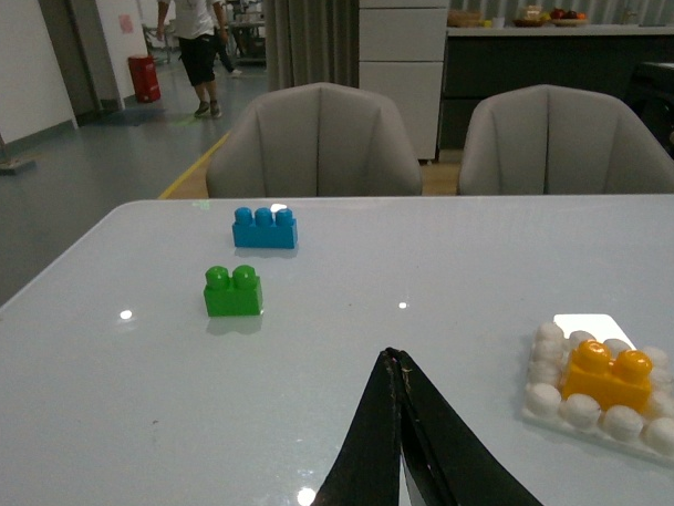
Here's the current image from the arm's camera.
Input: distance the spot at pixel (227, 394) and the spot at pixel (225, 454)
Give it in centimeters. Leave out the unit.
Output: 6.7
Input: Between the spot at pixel (518, 422) and the spot at pixel (524, 138), which is nearer the lens?
Output: spot at pixel (518, 422)
Input: What depth would a depth sensor at the camera report for the block @ (608, 372)? Give it in centimeters. Leave out the unit.
Output: 37.7
